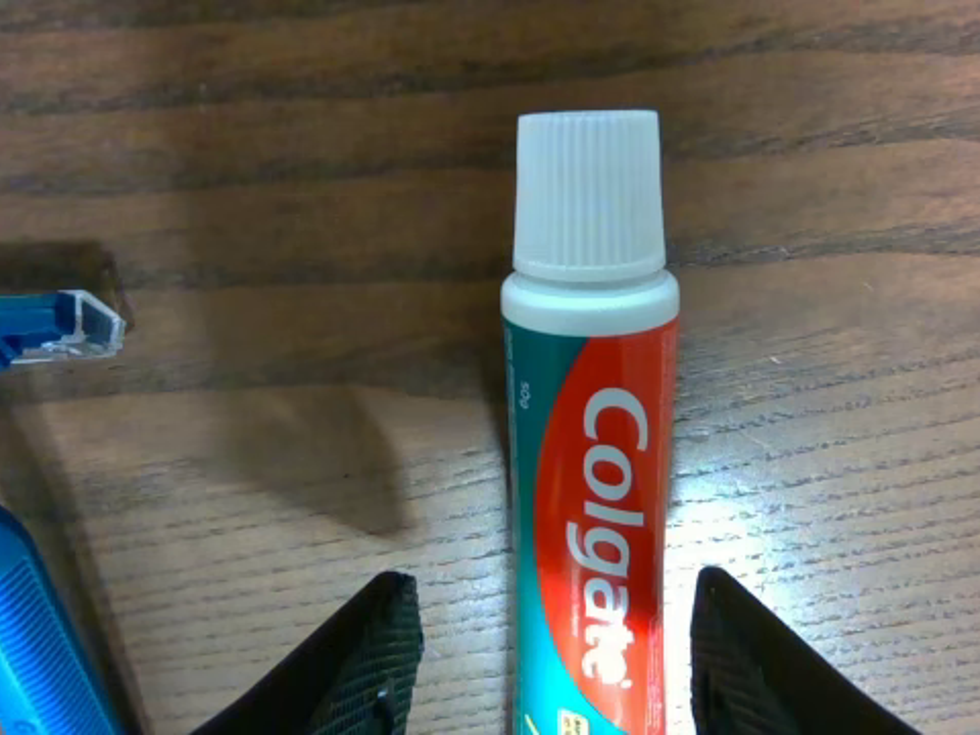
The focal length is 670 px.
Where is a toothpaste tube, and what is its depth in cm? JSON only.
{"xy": [589, 292], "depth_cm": 7.5}
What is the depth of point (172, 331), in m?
0.094
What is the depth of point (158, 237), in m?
0.089
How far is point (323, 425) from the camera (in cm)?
9.9
